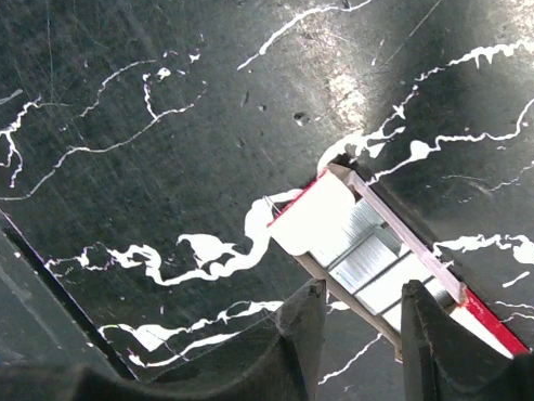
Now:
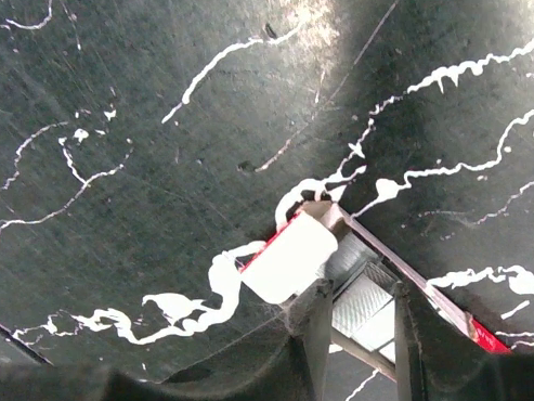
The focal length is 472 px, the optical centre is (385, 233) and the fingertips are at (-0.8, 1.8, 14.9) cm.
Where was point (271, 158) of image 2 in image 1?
[324, 111]
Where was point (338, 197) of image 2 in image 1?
[376, 154]
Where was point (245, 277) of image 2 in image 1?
[273, 231]
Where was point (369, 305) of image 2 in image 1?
[375, 265]
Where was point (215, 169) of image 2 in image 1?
[273, 117]
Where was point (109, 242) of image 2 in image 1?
[162, 177]
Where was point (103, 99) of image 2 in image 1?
[191, 43]
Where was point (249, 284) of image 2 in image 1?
[276, 238]
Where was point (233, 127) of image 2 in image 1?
[297, 80]
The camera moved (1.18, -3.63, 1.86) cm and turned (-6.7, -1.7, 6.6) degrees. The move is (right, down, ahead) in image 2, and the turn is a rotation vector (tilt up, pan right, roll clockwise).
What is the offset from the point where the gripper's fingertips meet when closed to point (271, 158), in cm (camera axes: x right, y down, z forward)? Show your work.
Match in image 1: (324, 111)
Lens distortion: small
Corrected for the turn = (324, 111) rotated by (6.7, 1.7, -6.6) degrees = (319, 58)
Parallax in y = 58 - 158 = -100 px
Pixels from centre = 58 - 233 = -175 px
Depth = (focal length * move down - pixels from centre * move ahead) / parallax = (472 * (-3.63) - (-175) * 1.86) / (-100) = (-1713.36 - (-325.5)) / (-100) = -1387.86 / (-100) = 13.9 cm
Right of the camera = (x - centre x) * depth / focal length = (271 - 385) * 13.9 / 472 = -3.4 cm
Down from the camera = (y - centre y) * depth / focal length = (158 - 233) * 13.9 / 472 = -2.2 cm
From the fingertips = (right, down, depth) - fingertips = (-3.4, -2.2, 13.9) - (-0.8, 1.8, 14.9) = (-2.6, -4.0, -1.0) cm
Between the fingers? no
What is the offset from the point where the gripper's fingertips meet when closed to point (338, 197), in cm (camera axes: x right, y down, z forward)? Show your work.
Match in image 1: (376, 154)
Lens distortion: small
Corrected for the turn = (376, 154) rotated by (6.7, 1.7, -6.6) degrees = (377, 97)
Parallax in y = 97 - 197 = -100 px
Pixels from centre = 97 - 233 = -136 px
Depth = (focal length * move down - pixels from centre * move ahead) / parallax = (472 * (-3.63) - (-136) * 1.86) / (-100) = (-1713.36 - (-252.96)) / (-100) = -1460.4 / (-100) = 14.6 cm
Right of the camera = (x - centre x) * depth / focal length = (338 - 385) * 14.6 / 472 = -1.5 cm
Down from the camera = (y - centre y) * depth / focal length = (197 - 233) * 14.6 / 472 = -1.1 cm
From the fingertips = (right, down, depth) - fingertips = (-1.5, -1.1, 14.6) - (-0.8, 1.8, 14.9) = (-0.7, -2.9, -0.3) cm
Between the fingers? no
